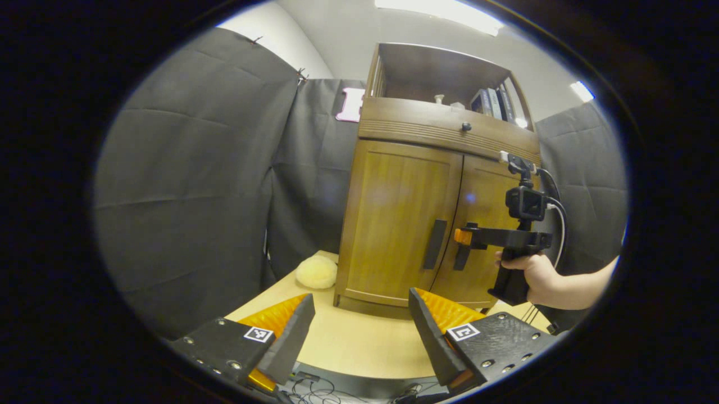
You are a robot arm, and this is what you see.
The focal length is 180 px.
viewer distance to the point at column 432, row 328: 7.3 centimetres
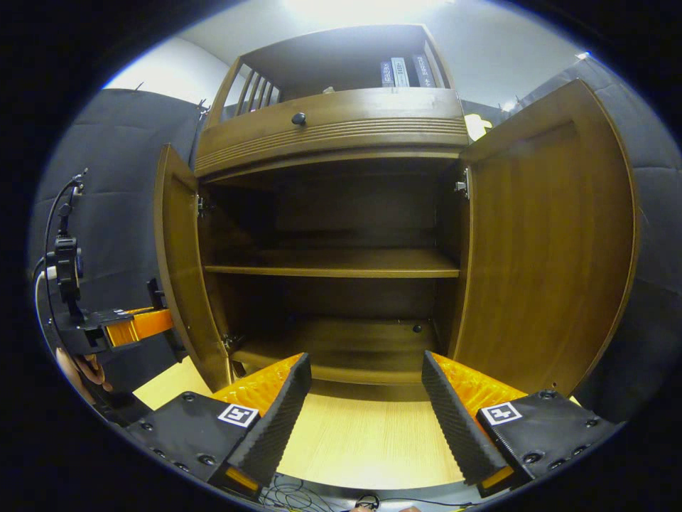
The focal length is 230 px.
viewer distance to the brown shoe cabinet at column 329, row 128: 33.7 centimetres
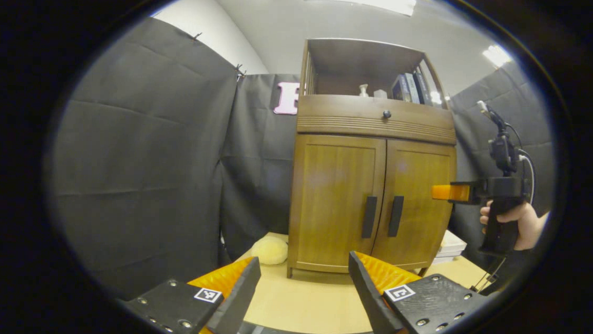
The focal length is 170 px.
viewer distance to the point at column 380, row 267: 9.5 centimetres
